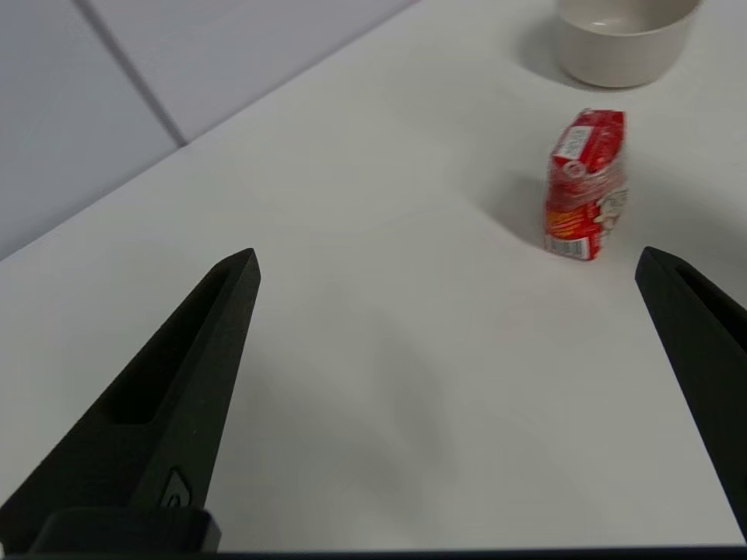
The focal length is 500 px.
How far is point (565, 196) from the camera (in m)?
0.29
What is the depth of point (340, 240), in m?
0.38
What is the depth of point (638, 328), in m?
0.30
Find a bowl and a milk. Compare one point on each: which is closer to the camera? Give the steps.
Bowl: pixel (624, 40), depth ≈ 37.8 cm
Milk: pixel (587, 185), depth ≈ 28.5 cm
Comparison: 28.5 < 37.8
Closer: milk
